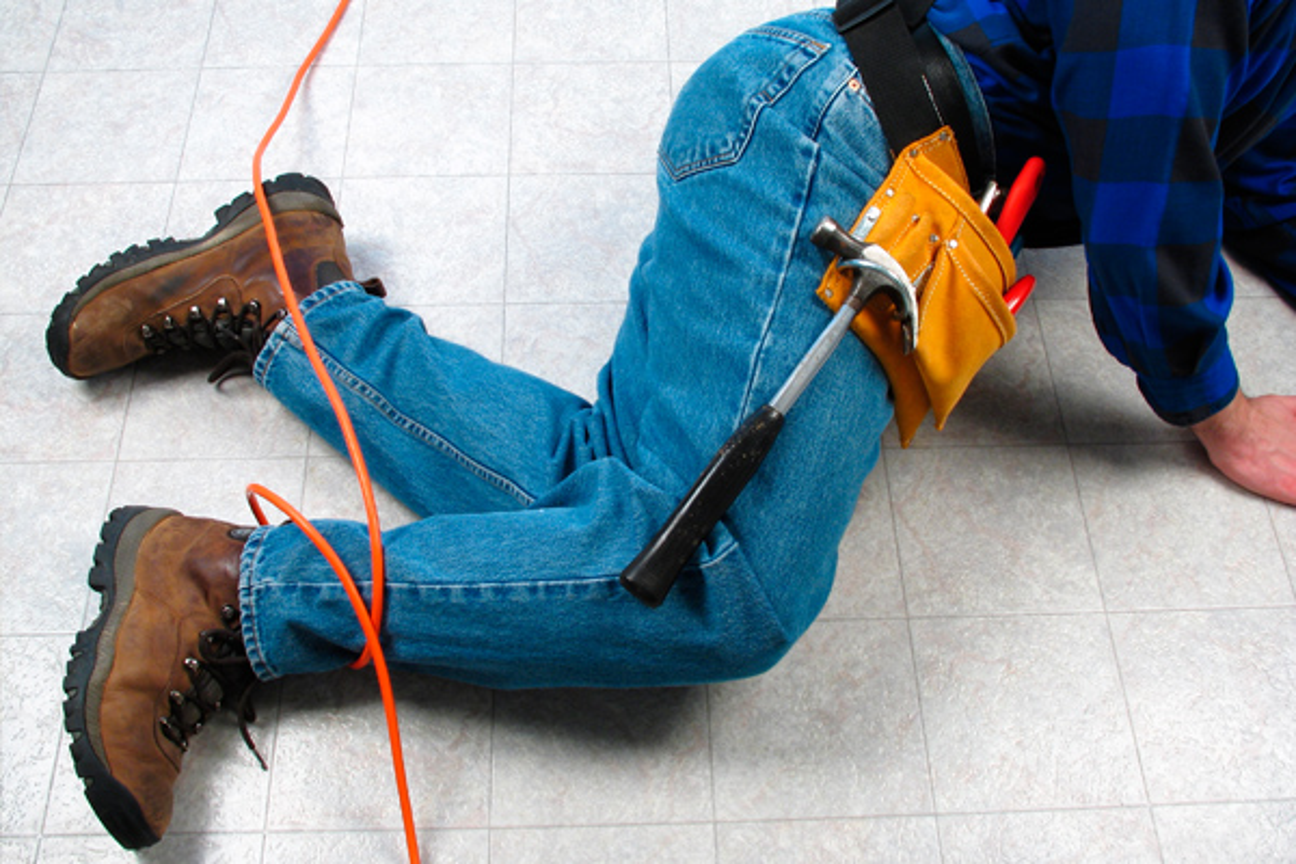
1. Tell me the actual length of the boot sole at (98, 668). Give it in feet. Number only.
0.9
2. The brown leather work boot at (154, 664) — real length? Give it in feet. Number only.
0.9
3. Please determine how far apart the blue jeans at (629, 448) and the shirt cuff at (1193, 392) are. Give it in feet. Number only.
1.7
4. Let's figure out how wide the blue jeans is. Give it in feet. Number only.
1.5
